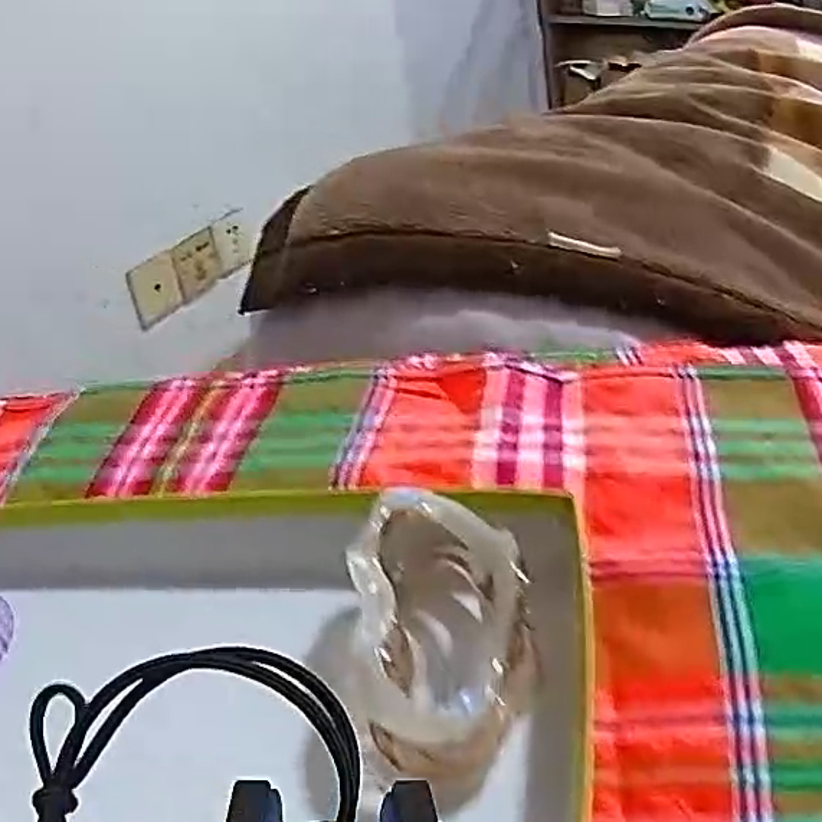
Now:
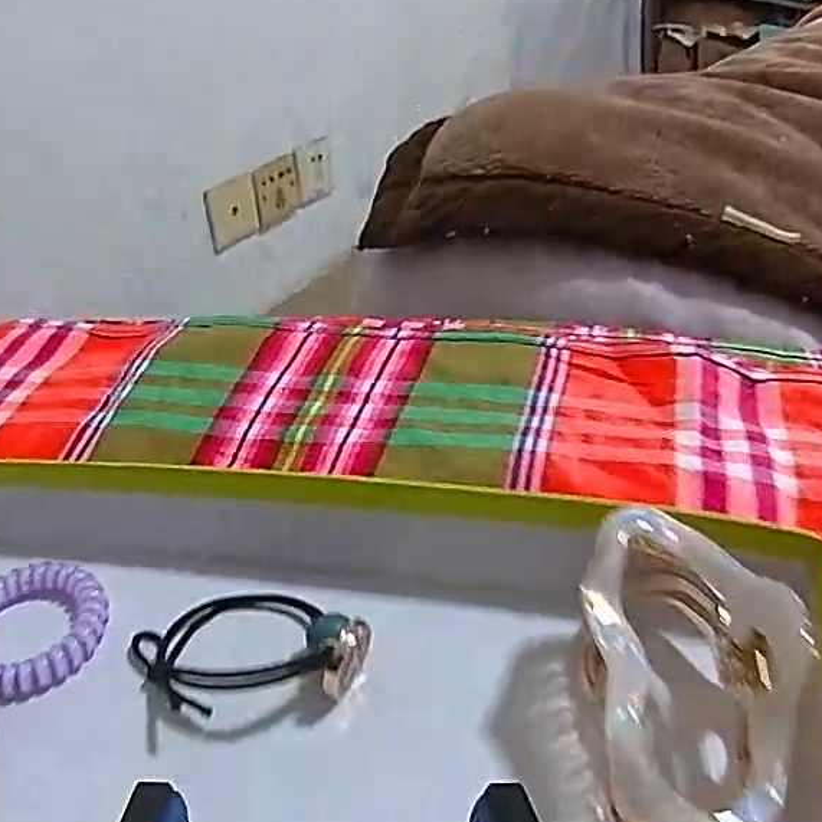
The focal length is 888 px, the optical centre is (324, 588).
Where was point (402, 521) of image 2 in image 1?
[237, 526]
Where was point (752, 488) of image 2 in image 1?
[540, 469]
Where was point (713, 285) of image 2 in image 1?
[543, 305]
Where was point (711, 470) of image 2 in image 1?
[506, 458]
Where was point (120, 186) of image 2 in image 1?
[46, 273]
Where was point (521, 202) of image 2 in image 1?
[370, 254]
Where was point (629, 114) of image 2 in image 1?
[469, 161]
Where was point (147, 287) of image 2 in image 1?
[80, 362]
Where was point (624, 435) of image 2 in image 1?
[433, 440]
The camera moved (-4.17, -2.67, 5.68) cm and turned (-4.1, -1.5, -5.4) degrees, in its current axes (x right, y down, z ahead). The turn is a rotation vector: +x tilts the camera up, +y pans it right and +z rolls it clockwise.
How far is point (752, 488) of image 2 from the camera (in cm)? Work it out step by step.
In image 1: (540, 469)
Lens distortion: too large to triangulate
Depth by eye ≈ 25.2 cm
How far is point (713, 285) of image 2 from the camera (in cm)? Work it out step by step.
In image 1: (543, 305)
Lens distortion: too large to triangulate
Depth by eye ≈ 37.4 cm
